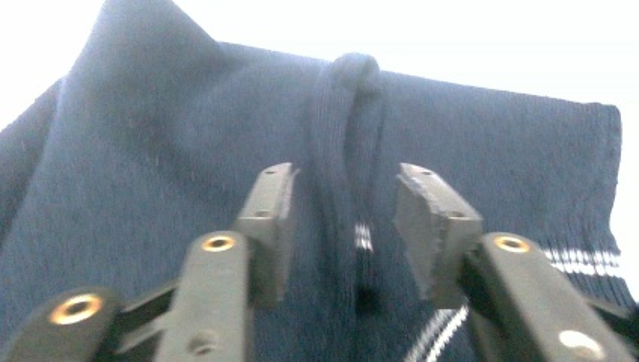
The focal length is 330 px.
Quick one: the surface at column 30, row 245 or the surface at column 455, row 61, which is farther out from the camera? the surface at column 455, row 61
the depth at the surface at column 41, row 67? 21.9 cm
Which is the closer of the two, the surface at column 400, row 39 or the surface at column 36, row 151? the surface at column 36, row 151
